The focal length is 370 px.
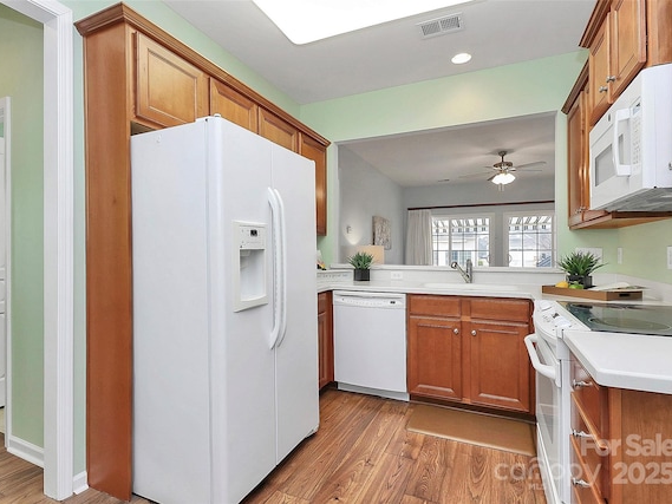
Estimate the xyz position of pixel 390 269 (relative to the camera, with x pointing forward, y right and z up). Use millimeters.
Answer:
(3561, 520, -172)

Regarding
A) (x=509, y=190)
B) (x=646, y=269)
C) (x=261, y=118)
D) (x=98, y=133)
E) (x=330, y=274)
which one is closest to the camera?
(x=98, y=133)

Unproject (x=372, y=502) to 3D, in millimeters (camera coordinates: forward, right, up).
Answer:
(1718, 169, -1169)

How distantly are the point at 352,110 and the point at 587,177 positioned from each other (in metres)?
2.12

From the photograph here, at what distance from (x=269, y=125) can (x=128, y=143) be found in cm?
126

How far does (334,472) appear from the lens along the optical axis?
1938mm

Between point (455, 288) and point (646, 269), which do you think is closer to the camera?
point (646, 269)

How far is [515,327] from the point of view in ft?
8.14

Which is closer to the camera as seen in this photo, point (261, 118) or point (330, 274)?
point (261, 118)

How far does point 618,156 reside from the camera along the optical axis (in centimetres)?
139

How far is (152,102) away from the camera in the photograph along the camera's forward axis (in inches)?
68.6

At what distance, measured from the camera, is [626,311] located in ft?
5.52

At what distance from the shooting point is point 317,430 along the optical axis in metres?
2.33

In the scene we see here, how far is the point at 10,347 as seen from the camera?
1990 millimetres

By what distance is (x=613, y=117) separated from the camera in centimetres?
149

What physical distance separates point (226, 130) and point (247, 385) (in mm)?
1133

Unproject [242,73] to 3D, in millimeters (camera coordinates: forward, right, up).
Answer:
(2958, -761, 1447)

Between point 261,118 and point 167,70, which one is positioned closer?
point 167,70

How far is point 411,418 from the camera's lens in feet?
8.42

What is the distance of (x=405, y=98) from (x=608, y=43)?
1.86m

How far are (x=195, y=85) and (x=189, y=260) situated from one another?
1078 mm

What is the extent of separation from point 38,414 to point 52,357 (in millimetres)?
532

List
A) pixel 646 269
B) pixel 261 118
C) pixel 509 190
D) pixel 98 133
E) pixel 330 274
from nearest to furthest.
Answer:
1. pixel 98 133
2. pixel 646 269
3. pixel 261 118
4. pixel 330 274
5. pixel 509 190
